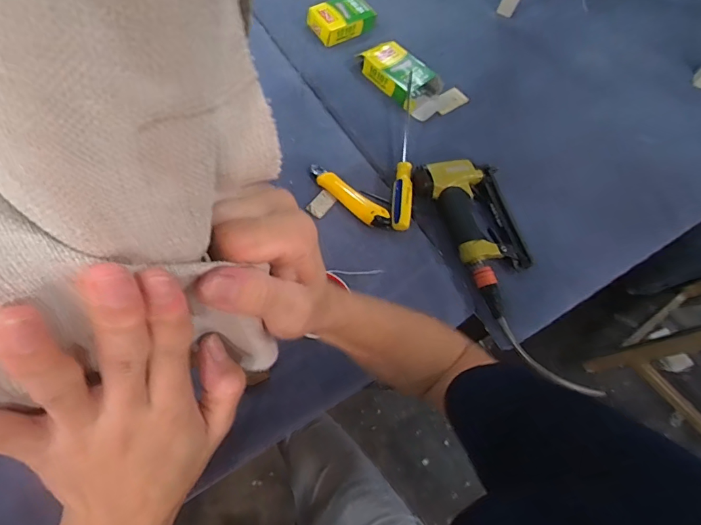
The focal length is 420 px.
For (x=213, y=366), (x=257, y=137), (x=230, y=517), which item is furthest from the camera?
(x=230, y=517)

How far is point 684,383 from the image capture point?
152.0 cm

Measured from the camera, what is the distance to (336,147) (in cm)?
73.9

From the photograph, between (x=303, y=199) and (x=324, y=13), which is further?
(x=324, y=13)

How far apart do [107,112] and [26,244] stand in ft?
0.159

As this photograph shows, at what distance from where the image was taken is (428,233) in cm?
67.9

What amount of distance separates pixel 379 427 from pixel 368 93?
3.057ft

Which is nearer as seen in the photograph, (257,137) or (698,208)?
(257,137)

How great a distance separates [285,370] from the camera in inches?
22.84

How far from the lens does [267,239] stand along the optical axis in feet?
0.675

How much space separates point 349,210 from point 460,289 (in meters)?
0.210

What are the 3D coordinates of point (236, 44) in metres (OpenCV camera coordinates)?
(-0.040, -0.075, 0.140)

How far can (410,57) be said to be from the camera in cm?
76.7

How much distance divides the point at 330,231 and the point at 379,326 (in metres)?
0.328

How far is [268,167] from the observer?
180 millimetres

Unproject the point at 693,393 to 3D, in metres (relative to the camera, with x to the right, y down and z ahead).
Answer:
(1.147, 0.442, 1.521)

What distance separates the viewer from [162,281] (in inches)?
6.07

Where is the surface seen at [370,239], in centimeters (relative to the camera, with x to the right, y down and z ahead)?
(3.0, -3.6, 65.6)

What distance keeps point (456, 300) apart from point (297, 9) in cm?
66.3

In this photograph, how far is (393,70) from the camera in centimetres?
75.4

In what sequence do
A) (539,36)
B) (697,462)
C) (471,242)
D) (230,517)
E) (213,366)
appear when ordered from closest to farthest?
(213,366) → (697,462) → (471,242) → (539,36) → (230,517)

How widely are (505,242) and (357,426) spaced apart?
84.8 cm

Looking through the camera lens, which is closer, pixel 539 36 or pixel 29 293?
pixel 29 293
